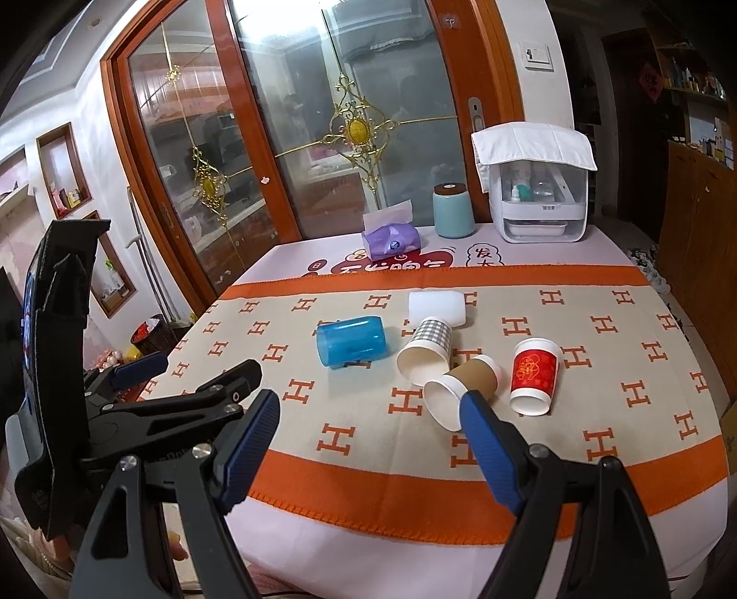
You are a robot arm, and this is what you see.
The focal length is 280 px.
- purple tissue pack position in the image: (392,240)
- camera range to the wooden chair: No wooden chair in view.
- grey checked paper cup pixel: (426,351)
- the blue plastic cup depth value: 42 cm.
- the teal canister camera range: 66 cm.
